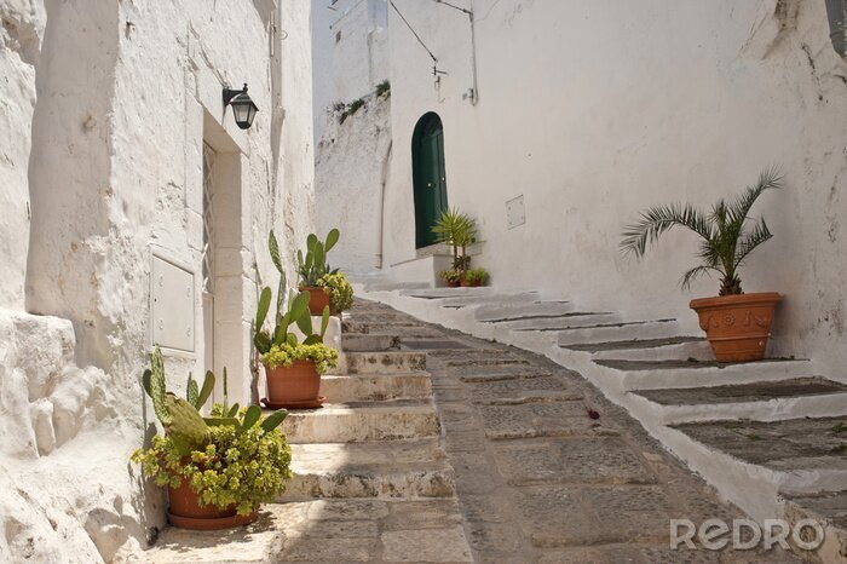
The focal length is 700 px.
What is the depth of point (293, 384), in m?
4.367
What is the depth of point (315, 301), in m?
6.145
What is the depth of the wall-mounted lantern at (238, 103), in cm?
400.0
